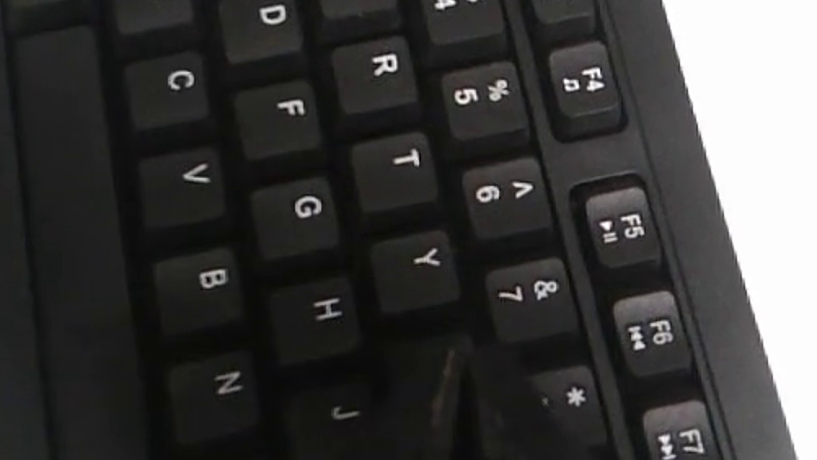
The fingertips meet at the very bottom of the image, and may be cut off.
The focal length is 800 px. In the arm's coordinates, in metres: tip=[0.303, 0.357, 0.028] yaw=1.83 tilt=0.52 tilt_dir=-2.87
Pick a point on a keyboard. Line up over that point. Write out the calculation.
Keyboard: at (304, 121)
Going straight down, the gripper lands at: (460, 433)
Offset right in the picture ≈ -0.030 m
Offset up in the picture ≈ 0.055 m
Picture right, in the arm's axes = (cos(yaw), sin(yaw)) = (cos(1.83), sin(1.83)) = (-0.256, 0.967)
Picture up, in the arm's axes = (-sin(yaw), cos(yaw)) = (-0.967, -0.256)
Move = offset right × picture right + offset up × picture up = -0.030 × (-0.256, 0.967) + 0.055 × (-0.967, -0.256) = (-0.046, -0.043) m
Target = tip + move = (0.303, 0.357) + (-0.046, -0.043) = (0.257, 0.314) m
Distance to move = √((-0.046)² + (-0.043)²) = 0.063 m
Lined up already (within 0.02 m)? 0.063 ≥ 0.02, so no
